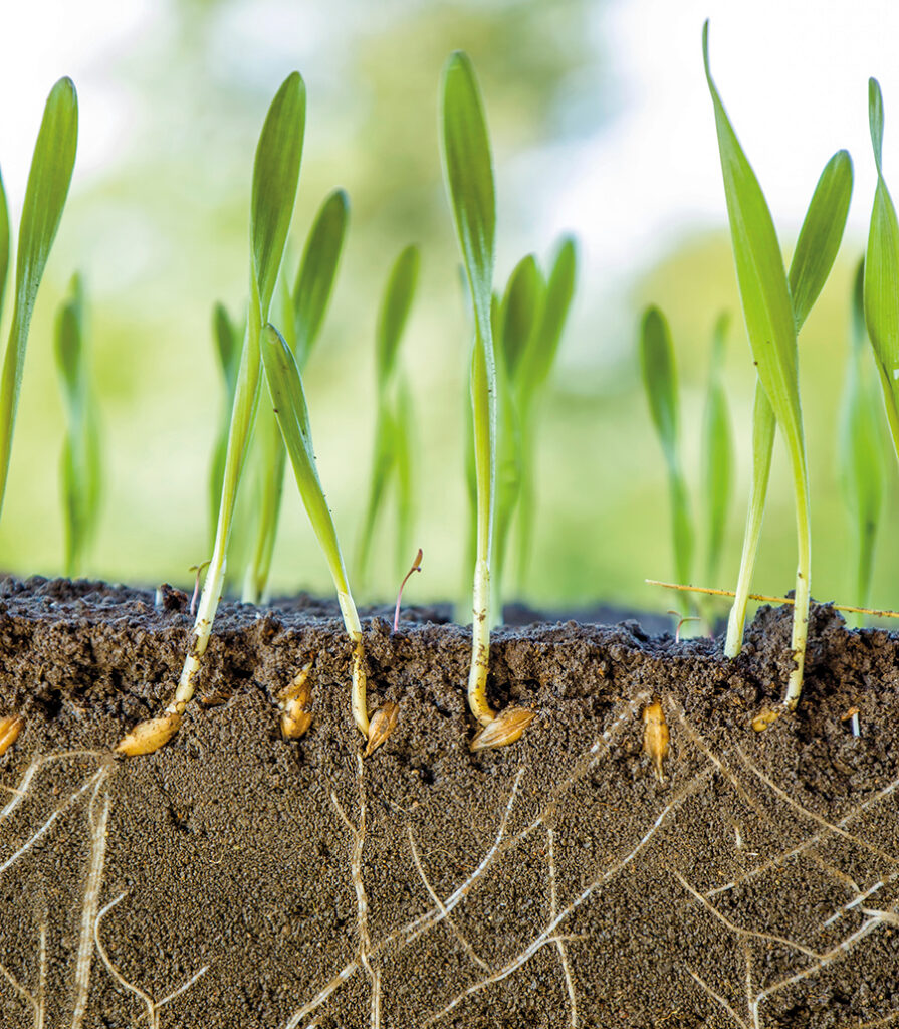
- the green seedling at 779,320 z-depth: 13 centimetres.
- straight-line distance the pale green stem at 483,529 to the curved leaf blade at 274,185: 5 centimetres.
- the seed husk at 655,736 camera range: 13 centimetres.
